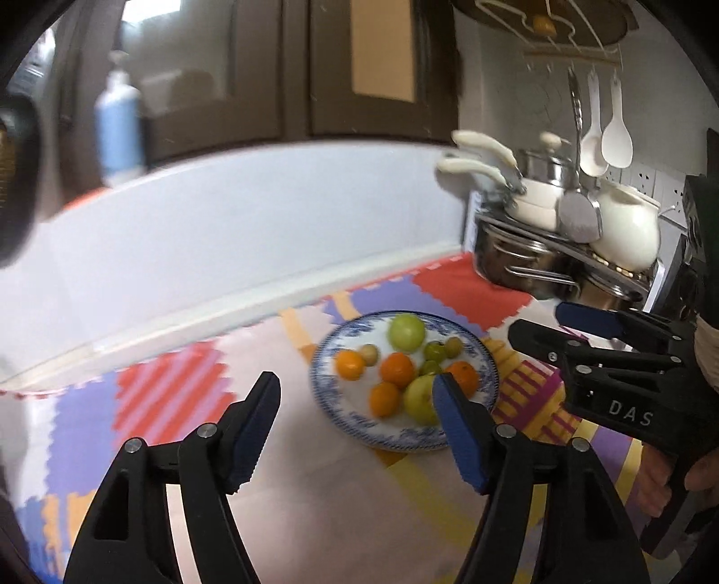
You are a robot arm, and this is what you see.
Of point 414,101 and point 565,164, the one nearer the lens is point 565,164.
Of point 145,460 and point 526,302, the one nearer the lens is point 145,460.
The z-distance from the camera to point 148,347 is 30.4 cm.
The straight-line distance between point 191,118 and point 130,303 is 26.8 cm.
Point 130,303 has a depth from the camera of 27.9 cm.
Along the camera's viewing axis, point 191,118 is 26.6 cm out.
